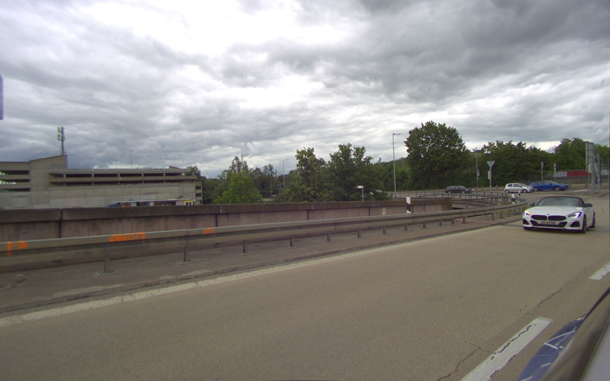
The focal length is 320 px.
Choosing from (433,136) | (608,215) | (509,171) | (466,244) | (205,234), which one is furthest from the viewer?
(433,136)

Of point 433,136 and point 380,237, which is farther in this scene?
point 433,136

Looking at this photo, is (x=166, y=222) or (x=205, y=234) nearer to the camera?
(x=205, y=234)

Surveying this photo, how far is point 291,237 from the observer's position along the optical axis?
9.02 meters

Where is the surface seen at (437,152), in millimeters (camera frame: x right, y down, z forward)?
(32964, -7882, 75821)

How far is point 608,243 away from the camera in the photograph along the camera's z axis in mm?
8555

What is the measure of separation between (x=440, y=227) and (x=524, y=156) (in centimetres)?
6321

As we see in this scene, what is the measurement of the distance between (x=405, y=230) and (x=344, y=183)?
105 feet

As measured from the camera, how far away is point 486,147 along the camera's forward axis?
68.4m

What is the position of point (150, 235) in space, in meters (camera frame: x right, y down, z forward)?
(-2.56, 0.79, 5.38)

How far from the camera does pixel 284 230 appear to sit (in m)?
7.27

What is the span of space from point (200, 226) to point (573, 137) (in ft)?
336

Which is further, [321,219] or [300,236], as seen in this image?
[300,236]

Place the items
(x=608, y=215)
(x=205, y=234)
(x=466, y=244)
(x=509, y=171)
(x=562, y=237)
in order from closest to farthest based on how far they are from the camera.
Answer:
(x=205, y=234) < (x=466, y=244) < (x=562, y=237) < (x=608, y=215) < (x=509, y=171)

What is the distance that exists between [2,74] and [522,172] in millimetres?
76911

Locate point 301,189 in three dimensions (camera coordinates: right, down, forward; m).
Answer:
(0.10, 0.26, 37.03)

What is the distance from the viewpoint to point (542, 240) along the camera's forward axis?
934 centimetres

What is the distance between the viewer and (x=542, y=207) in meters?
11.9

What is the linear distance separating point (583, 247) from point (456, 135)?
75894 mm

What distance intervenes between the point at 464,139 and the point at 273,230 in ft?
255

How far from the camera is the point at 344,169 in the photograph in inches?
1688

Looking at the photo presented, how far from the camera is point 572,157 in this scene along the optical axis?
71.7 meters

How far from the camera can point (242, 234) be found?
648 cm
